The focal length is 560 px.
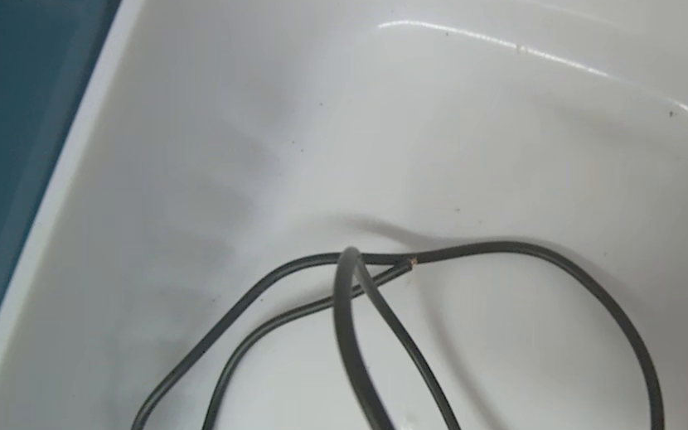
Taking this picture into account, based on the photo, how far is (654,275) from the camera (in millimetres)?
140

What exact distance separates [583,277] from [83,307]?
0.431 feet

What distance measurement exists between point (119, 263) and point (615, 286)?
13.3 cm

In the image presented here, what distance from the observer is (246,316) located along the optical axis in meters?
0.18

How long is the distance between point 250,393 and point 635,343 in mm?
112

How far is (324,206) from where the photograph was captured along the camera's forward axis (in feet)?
0.56

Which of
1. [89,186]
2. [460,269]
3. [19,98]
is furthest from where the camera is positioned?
[19,98]

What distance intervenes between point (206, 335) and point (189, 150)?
0.178 ft

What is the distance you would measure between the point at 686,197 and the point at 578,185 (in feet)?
0.09

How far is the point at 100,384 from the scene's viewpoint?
161 millimetres

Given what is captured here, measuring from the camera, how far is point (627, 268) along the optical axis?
142mm

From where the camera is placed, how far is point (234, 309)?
176 millimetres

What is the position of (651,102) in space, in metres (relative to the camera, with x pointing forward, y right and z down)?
(0.146, 0.086, -0.029)

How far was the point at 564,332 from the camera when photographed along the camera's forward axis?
0.482 ft

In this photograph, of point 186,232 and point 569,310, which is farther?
point 186,232

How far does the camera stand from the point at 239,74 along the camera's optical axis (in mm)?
164

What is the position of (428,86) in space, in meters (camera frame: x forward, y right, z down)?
(0.170, 0.028, -0.037)

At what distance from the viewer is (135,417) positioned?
171mm

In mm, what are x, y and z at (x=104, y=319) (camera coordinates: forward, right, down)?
(156, -63, 27)

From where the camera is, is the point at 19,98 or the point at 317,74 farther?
the point at 19,98

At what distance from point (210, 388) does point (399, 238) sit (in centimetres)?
7.4

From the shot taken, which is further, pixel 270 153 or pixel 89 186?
pixel 270 153

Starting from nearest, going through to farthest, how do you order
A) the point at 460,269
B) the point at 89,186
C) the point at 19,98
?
the point at 89,186 → the point at 460,269 → the point at 19,98
